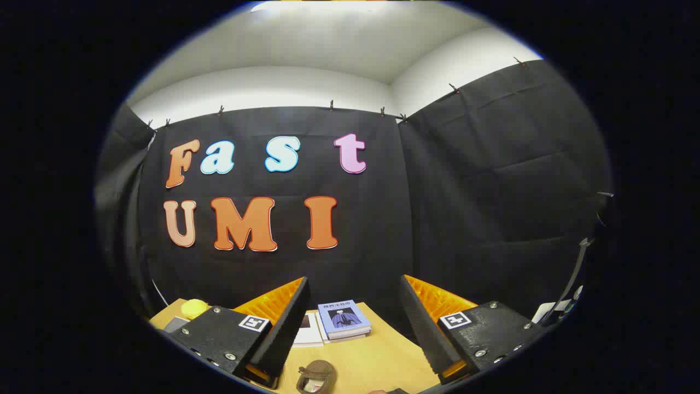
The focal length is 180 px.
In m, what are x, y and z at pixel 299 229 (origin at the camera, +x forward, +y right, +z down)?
(0.865, -0.280, 0.143)

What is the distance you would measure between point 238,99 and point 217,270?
4.990ft

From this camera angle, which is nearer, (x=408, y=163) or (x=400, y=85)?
(x=408, y=163)

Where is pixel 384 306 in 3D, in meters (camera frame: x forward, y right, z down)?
(0.913, 0.177, 0.714)

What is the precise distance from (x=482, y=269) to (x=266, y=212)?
1112 millimetres

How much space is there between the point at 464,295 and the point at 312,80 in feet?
7.51

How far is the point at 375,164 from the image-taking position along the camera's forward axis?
1082 millimetres

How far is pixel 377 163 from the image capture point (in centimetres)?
108.6

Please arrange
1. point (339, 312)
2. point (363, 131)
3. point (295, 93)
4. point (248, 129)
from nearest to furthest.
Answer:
point (339, 312)
point (248, 129)
point (363, 131)
point (295, 93)

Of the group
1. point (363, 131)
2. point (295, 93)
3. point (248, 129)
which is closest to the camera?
point (248, 129)

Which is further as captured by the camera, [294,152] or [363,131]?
[363,131]

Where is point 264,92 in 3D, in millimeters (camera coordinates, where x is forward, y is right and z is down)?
(1144, -813, -1151)

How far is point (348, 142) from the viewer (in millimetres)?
1050

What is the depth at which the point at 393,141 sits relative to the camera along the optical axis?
1166 millimetres

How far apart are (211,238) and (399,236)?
3.494 feet

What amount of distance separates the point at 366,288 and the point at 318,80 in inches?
82.17

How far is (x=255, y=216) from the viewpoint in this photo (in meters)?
0.80

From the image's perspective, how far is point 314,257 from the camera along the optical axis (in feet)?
2.83

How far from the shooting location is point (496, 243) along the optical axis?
0.61 meters

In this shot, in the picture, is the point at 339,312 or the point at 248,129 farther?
the point at 248,129

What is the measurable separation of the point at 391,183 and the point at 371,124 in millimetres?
506

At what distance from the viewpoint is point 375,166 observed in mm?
1078

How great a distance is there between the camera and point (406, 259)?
101.7cm
